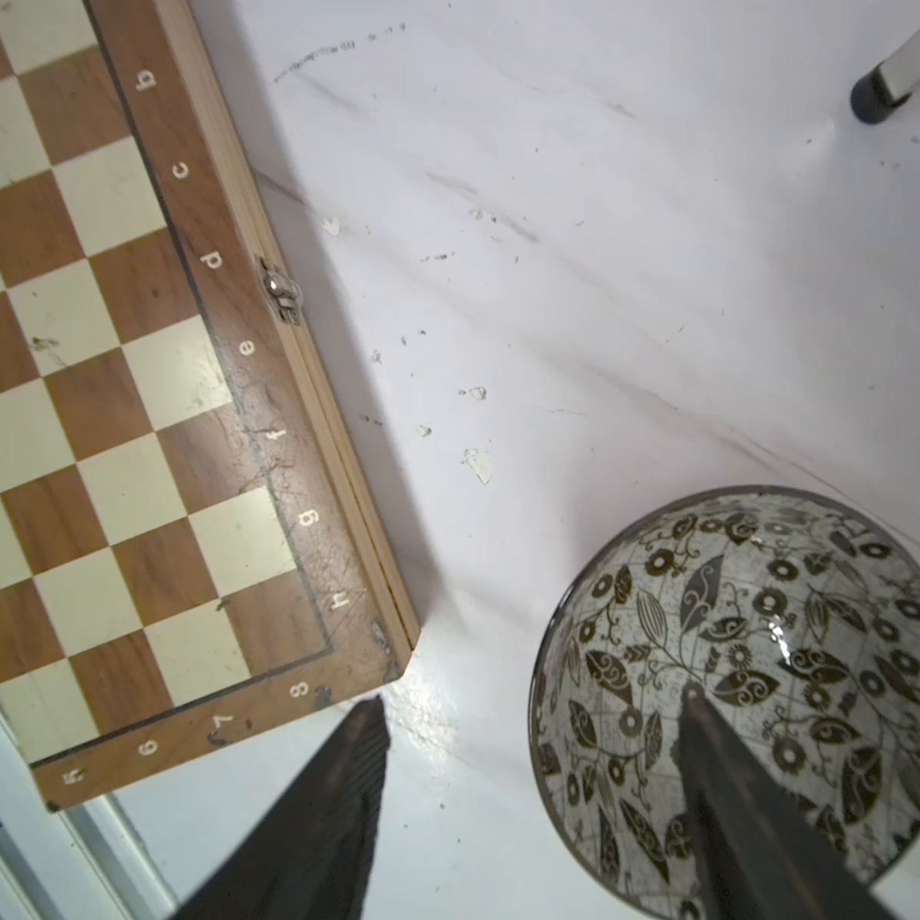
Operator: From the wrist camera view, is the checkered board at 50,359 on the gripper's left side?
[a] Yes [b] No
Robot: a
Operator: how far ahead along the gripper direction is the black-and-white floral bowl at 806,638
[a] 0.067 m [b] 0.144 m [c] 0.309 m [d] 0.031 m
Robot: a
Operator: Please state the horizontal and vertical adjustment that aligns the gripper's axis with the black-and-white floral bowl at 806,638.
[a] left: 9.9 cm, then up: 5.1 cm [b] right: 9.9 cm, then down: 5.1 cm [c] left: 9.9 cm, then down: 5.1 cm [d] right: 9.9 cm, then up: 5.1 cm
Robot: b
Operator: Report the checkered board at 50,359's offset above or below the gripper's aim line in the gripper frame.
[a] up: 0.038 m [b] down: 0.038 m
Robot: a
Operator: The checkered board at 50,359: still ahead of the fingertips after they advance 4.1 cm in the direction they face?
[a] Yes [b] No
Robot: a
